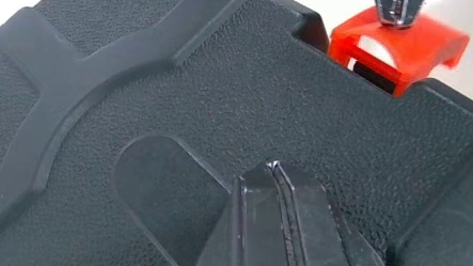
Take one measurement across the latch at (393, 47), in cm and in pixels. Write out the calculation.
Real size ~ 3.0 cm
Endpoints: (339, 24), (436, 66)
Apparent size = sqrt((436 - 339)**2 + (66 - 24)**2) = 106 px
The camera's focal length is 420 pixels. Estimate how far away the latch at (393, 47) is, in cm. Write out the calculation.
Distance from the camera = focal length * real size / apparent size = 420 * 3.0 / 106 = 11.9 cm
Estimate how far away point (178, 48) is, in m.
0.133
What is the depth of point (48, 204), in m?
0.123
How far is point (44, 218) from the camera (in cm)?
12.2
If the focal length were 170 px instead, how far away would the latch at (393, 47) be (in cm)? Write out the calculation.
Distance from the camera = focal length * real size / apparent size = 170 * 3.0 / 106 = 4.8 cm
